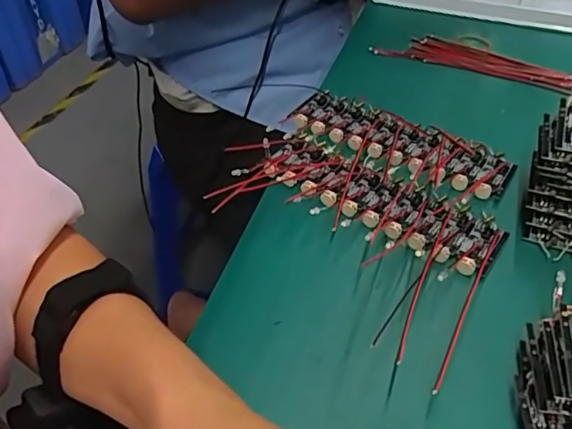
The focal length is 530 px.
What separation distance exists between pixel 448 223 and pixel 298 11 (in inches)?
15.94

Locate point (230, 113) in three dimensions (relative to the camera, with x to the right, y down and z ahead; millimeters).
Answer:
(-69, -126, 656)

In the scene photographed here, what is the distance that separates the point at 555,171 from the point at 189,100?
47.5 cm

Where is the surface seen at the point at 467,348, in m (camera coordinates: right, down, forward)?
(0.095, 0.070, 0.275)

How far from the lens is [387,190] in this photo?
0.346 m

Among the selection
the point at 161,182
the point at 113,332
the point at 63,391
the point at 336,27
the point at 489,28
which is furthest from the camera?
the point at 161,182

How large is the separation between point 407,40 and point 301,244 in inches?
14.18

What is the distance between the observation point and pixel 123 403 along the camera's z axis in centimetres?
22.0

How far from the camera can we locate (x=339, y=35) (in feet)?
2.257

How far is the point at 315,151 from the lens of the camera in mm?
373

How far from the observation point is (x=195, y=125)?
27.14 inches

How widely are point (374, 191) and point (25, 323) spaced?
0.216 m

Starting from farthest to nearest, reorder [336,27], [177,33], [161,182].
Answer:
[161,182]
[336,27]
[177,33]

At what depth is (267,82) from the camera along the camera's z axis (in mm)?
654

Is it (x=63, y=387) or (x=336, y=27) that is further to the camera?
(x=336, y=27)

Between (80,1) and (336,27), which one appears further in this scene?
(80,1)

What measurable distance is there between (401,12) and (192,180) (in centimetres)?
35.9

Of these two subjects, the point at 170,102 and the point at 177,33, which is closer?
the point at 177,33

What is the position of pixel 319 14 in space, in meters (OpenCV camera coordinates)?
(0.041, -0.247, 0.653)

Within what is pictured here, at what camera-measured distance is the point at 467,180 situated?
34.9cm

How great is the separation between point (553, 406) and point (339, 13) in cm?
56.0

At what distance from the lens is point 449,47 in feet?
1.584

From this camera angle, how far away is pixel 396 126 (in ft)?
1.281
